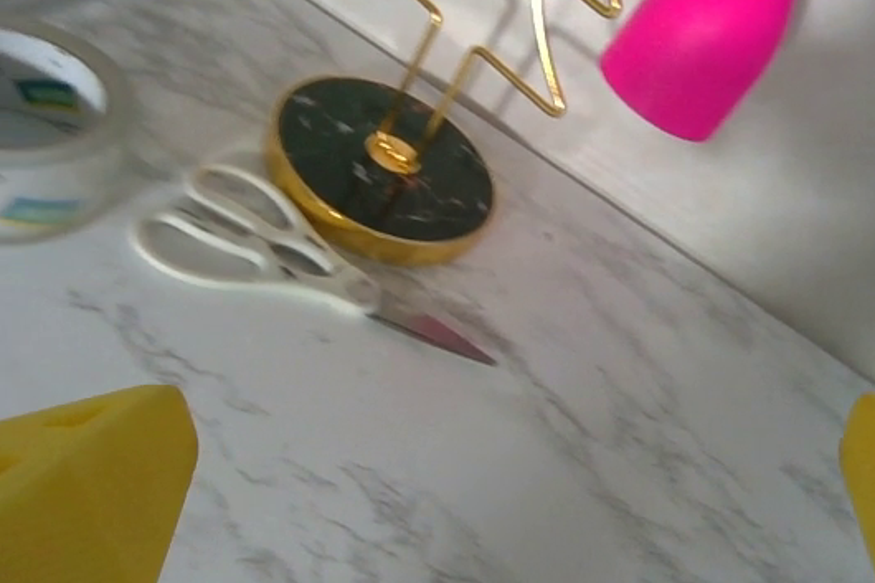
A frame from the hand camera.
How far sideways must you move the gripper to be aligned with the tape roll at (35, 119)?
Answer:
Looks like 9.7 in to the left.
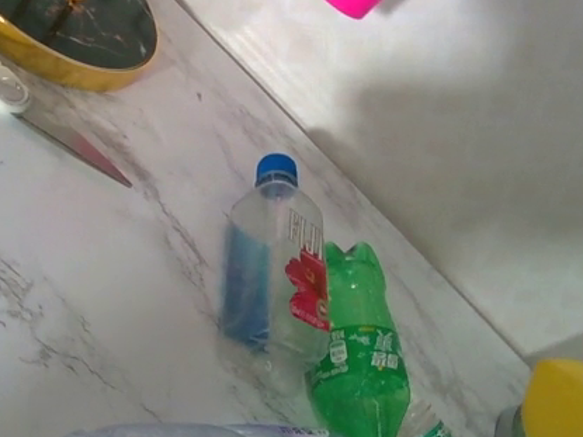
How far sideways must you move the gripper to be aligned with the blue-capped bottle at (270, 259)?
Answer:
Looks like 0.5 in to the right.
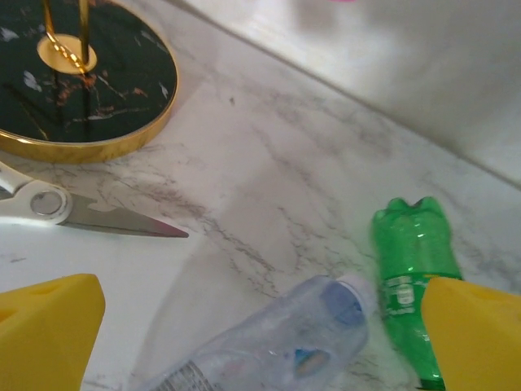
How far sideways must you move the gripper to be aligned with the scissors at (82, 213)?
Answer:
Looks like 4.4 in to the left.
